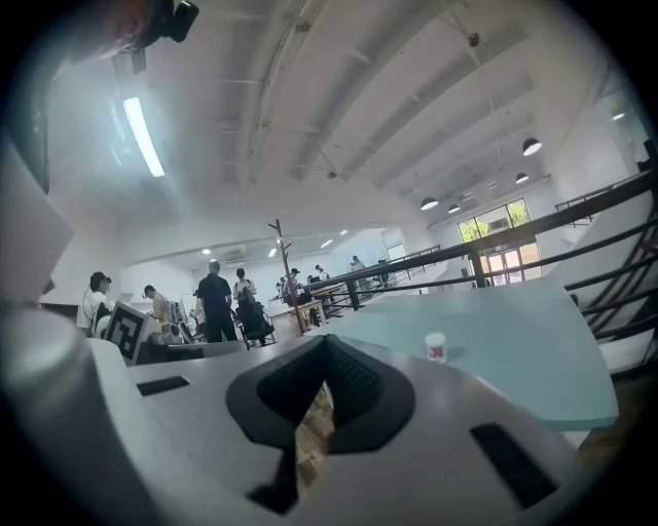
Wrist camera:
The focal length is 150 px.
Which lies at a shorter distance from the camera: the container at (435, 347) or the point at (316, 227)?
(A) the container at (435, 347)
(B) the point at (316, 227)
A
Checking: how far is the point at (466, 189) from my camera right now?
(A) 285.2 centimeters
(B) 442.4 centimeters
B
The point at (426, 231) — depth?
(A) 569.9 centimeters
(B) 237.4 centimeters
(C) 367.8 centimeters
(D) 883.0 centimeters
A
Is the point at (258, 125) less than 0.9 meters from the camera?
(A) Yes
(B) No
B
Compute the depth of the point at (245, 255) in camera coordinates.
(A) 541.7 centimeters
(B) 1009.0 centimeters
A
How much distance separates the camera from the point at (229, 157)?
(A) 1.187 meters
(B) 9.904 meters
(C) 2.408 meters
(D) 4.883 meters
C
